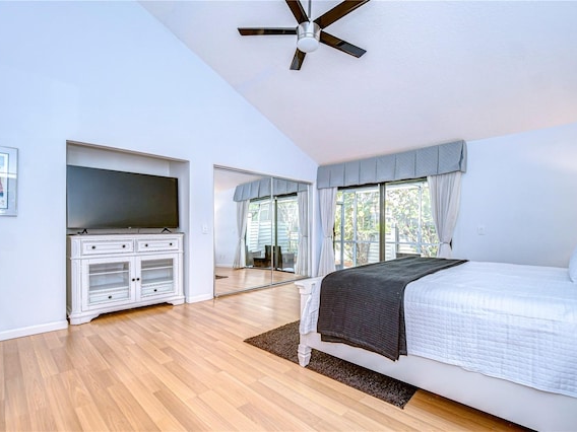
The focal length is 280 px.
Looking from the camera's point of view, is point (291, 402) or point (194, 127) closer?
point (291, 402)

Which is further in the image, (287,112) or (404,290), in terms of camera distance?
(287,112)

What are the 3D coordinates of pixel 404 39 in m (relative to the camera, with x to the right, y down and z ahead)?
(1.18, -1.79, 2.81)

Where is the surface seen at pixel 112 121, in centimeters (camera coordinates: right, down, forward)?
(-201, -109, 325)

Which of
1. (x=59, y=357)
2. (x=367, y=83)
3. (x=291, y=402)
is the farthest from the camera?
(x=367, y=83)

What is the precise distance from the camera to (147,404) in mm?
1650

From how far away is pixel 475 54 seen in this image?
2.74 metres

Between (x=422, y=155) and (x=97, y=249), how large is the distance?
4573 millimetres

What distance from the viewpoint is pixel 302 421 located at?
1.50m

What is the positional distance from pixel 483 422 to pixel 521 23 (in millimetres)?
3060

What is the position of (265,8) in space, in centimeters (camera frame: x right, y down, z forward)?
(-24, -221, 299)

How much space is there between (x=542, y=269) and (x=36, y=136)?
4803 mm

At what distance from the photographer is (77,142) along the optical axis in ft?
10.0

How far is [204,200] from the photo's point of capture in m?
4.01

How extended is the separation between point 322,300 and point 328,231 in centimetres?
370

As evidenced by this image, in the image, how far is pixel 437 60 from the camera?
2.92 m

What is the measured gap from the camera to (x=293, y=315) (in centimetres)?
327

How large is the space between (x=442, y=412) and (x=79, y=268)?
3.46 m

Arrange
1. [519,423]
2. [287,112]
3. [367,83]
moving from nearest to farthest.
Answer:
[519,423], [367,83], [287,112]

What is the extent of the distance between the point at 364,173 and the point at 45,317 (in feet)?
15.6

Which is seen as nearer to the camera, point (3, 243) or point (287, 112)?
point (3, 243)

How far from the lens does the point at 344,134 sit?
15.0 feet

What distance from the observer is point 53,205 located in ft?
9.51
